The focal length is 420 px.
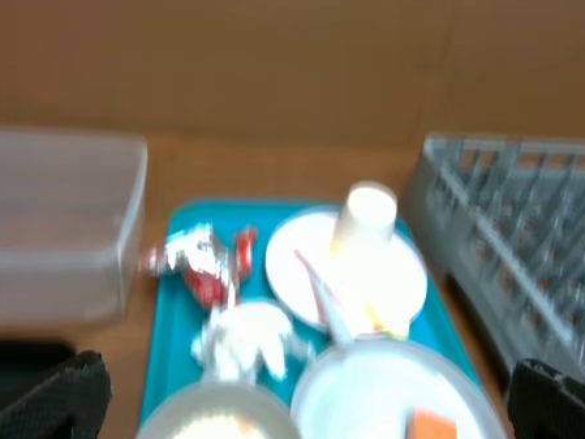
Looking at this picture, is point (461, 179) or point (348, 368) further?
point (461, 179)

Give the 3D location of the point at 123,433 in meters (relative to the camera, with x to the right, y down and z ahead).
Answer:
(-0.135, 0.171, 0.340)

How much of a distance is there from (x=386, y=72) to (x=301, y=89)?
13.7 cm

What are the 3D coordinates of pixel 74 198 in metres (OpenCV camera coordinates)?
(-0.257, -0.024, 0.511)

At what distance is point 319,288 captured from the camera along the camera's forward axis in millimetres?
457

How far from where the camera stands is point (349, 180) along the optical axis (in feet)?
2.16

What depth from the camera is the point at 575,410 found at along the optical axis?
71 mm

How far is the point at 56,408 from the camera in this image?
78mm

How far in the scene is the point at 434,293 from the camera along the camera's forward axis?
0.48 metres

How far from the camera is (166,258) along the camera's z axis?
0.43m

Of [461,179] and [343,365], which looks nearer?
[343,365]

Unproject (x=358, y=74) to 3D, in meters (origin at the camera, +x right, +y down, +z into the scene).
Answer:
(0.105, -0.228, 0.665)

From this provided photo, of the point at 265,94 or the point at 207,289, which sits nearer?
the point at 207,289

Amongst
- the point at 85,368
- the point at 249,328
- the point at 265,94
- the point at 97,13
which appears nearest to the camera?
the point at 85,368

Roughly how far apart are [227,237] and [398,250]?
0.21 meters

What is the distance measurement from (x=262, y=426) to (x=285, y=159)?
43.3 centimetres

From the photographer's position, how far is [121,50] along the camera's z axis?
2.001 feet

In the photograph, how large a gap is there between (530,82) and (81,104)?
0.73 m

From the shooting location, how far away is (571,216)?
2.047 feet

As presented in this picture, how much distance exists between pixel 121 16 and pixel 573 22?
2.223 ft

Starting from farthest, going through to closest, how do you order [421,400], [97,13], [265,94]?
1. [265,94]
2. [97,13]
3. [421,400]

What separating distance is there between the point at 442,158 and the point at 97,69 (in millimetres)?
512

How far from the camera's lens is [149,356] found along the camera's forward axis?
0.39 meters
